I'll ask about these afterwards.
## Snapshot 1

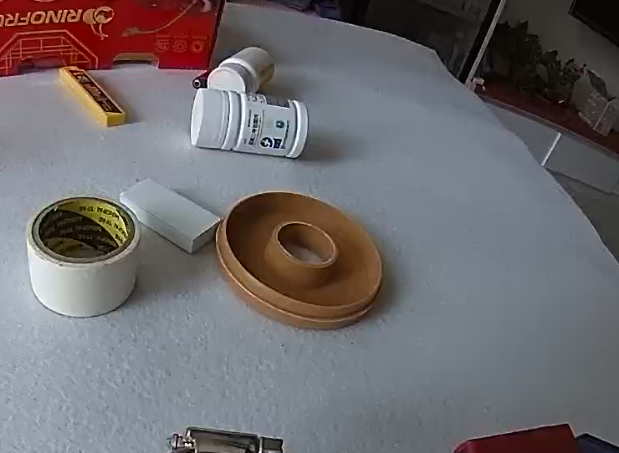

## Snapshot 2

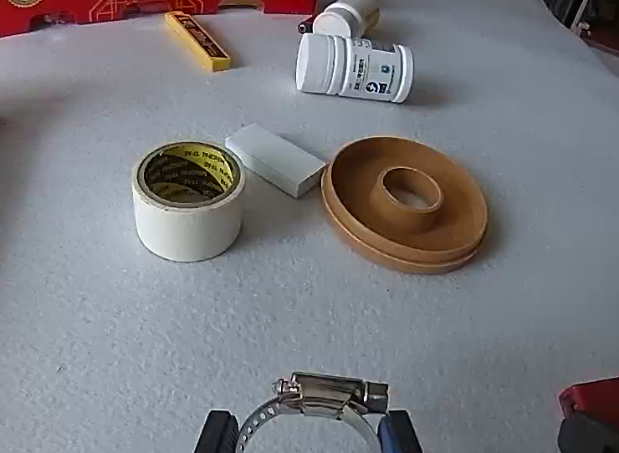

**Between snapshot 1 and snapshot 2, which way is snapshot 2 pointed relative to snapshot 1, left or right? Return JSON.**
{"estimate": "left"}

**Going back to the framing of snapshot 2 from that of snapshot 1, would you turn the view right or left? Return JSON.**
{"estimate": "left"}

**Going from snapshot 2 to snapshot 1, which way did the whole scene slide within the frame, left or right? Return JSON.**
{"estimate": "left"}

